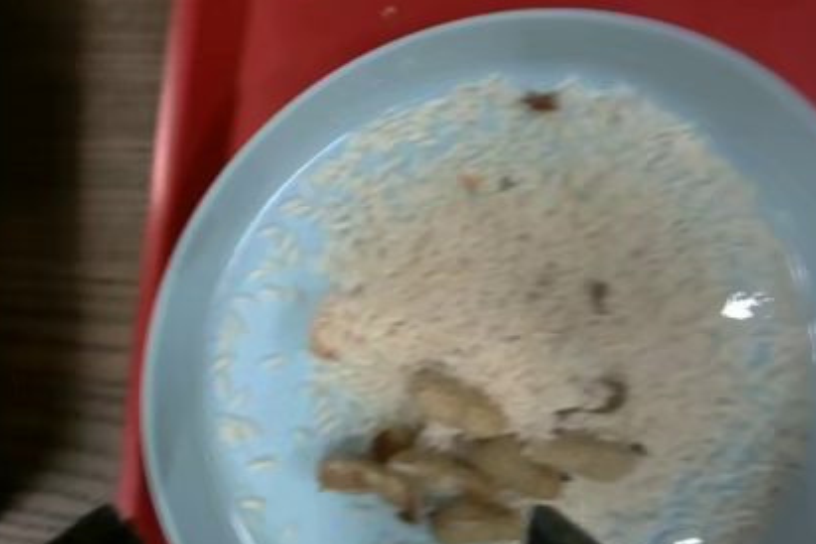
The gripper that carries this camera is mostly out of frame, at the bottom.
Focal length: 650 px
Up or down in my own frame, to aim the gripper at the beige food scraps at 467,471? down
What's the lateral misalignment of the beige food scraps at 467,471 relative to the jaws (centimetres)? 3.5 right
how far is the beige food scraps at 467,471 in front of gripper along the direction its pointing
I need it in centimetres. 5.8
